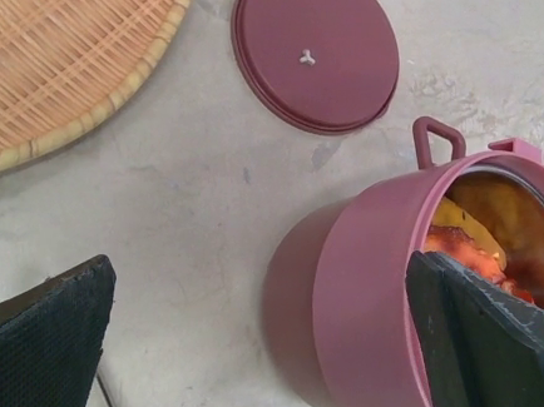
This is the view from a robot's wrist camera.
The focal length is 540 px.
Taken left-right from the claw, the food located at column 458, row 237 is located 8.8 centimetres right.
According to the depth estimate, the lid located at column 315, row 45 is 40.7 centimetres from the camera.
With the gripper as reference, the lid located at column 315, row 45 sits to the right.
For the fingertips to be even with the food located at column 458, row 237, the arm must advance 7.6 centimetres.
